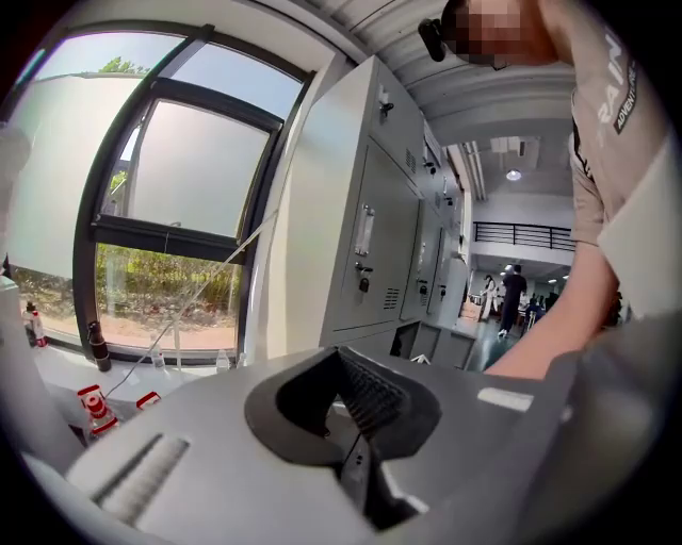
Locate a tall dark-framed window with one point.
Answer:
(181, 181)

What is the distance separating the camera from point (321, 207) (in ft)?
1.156

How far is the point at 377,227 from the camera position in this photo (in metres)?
0.360

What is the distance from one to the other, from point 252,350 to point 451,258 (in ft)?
4.151

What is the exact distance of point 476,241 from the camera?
5.164 meters

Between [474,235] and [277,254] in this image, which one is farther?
[474,235]

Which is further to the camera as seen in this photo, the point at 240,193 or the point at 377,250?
the point at 240,193

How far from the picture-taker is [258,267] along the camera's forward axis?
0.721 m

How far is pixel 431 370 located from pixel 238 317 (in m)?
0.960

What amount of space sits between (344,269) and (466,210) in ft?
22.843

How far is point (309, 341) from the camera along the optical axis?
318 mm

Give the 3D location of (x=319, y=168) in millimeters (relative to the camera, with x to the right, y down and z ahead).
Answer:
(-52, -278, 392)

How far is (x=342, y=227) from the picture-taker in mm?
292

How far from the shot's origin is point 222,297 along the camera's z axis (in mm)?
799

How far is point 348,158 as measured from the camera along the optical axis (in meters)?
0.300

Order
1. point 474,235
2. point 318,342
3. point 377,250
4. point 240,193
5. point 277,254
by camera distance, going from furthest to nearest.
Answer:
point 474,235, point 240,193, point 277,254, point 377,250, point 318,342

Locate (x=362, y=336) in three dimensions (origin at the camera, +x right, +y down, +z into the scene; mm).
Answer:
(62, 167, 385)

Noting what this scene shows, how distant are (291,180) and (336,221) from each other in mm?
386
